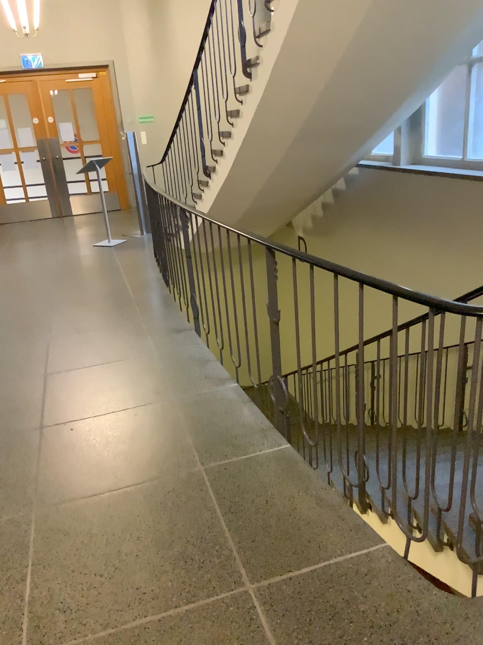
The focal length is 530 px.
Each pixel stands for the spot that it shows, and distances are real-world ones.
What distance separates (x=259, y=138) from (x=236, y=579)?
11.9 ft

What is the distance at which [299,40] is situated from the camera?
3.33 meters

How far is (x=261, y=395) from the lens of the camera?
2.86 metres

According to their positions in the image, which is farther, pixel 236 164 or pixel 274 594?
pixel 236 164

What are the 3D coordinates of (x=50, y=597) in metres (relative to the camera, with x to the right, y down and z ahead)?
(-0.62, 0.91, 1.73)

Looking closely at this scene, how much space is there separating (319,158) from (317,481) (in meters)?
3.45

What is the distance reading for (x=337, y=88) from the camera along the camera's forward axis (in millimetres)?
3775

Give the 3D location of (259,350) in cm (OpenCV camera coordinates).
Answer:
(9, 18, 269)

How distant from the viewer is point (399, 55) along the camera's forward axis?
3.55 meters

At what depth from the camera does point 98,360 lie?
3.50m

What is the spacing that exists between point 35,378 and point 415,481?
2.32 m

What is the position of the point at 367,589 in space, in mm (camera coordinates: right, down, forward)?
(393, 848, 1655)

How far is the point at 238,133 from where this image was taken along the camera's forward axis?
4512mm

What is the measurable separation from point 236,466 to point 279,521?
1.28ft

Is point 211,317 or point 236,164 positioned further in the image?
point 236,164

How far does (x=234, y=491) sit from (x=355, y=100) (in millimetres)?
3066

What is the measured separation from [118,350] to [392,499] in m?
2.11

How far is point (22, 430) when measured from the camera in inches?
108

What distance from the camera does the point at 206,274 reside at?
325cm

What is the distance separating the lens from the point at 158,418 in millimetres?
2750

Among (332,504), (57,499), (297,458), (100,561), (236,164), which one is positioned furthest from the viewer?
(236,164)

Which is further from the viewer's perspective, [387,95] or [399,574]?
[387,95]

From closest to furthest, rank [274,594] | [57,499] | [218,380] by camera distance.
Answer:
[274,594]
[57,499]
[218,380]
